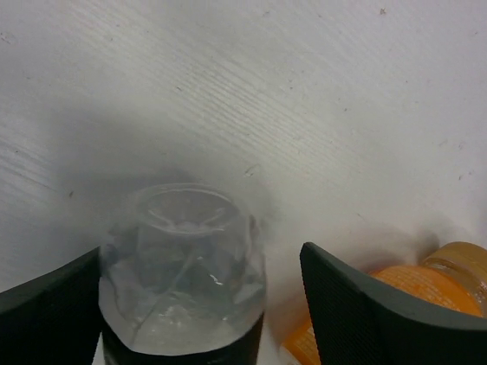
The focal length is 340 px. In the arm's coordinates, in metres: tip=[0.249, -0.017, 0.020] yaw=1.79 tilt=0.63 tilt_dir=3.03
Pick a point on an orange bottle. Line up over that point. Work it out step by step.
Orange bottle: at (453, 278)
Spot straight below the gripper: (204, 265)
Error right in the picture ≈ 0.124 m
Error up in the picture ≈ -0.013 m
Picture right, in the arm's axes = (cos(yaw), sin(yaw)) = (cos(1.79), sin(1.79)) = (-0.217, 0.976)
Picture up, in the arm's axes = (-sin(yaw), cos(yaw)) = (-0.976, -0.217)
Move = error right × picture right + error up × picture up = 0.124 × (-0.217, 0.976) + (-0.013) × (-0.976, -0.217) = (-0.014, 0.124) m
New position = tip + move = (0.249, -0.017) + (-0.014, 0.124) = (0.235, 0.107) m
Distance to move = √((-0.014)² + 0.124²) = 0.125 m
Already lined up (within 0.02 m)? 0.125 ≥ 0.02, so no
